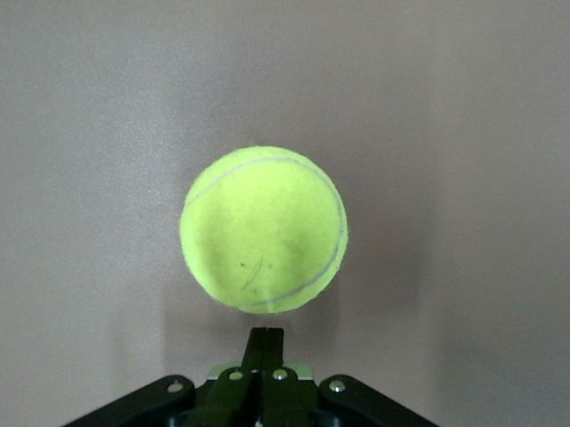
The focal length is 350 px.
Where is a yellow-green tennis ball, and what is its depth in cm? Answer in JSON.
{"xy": [264, 230], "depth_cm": 11.3}
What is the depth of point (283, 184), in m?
0.117
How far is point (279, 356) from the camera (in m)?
0.136
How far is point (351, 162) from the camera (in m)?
0.169
